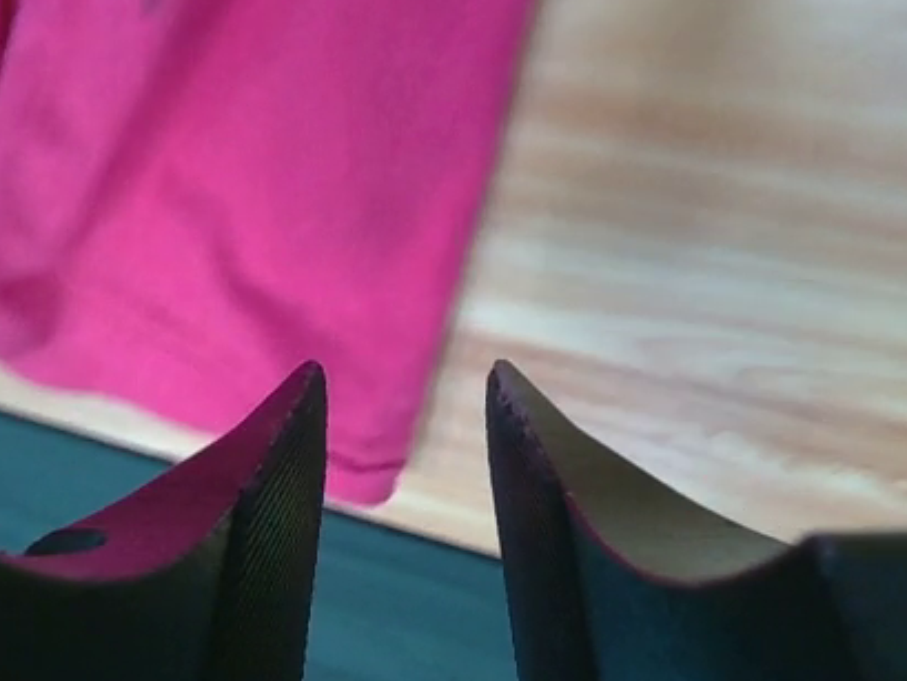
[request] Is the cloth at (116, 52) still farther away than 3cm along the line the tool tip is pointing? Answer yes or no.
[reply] yes
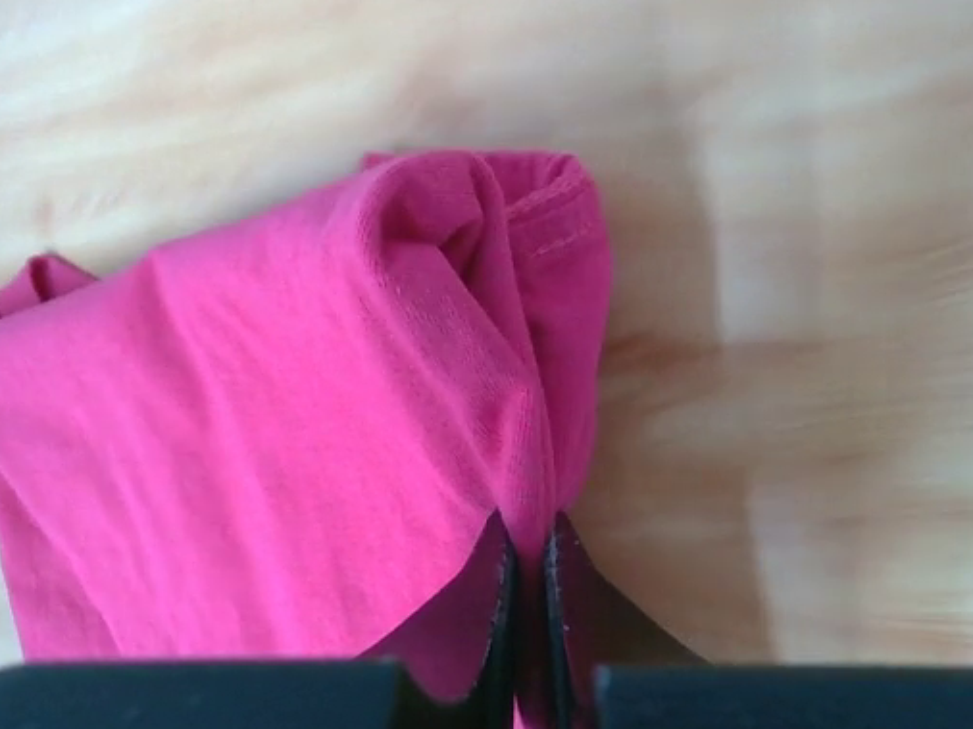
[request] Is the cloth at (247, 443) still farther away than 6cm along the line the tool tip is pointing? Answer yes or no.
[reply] no
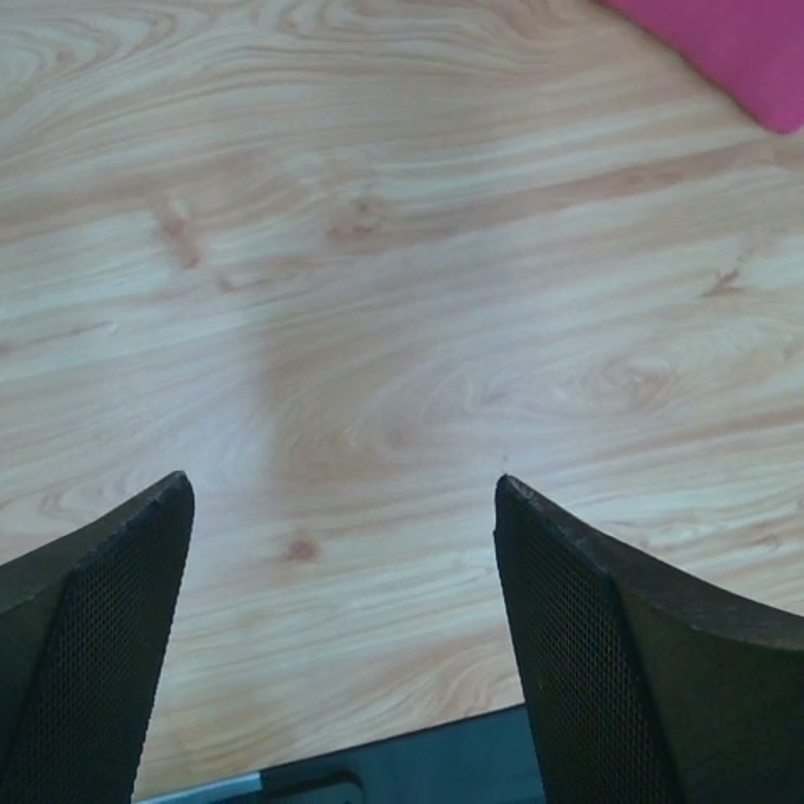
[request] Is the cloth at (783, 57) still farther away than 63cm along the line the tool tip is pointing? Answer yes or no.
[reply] no
